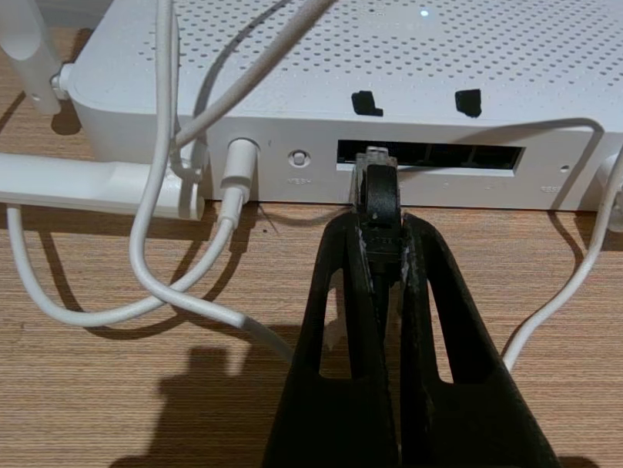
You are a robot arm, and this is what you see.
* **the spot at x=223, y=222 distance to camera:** 0.141 metres.
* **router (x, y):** x=398, y=52
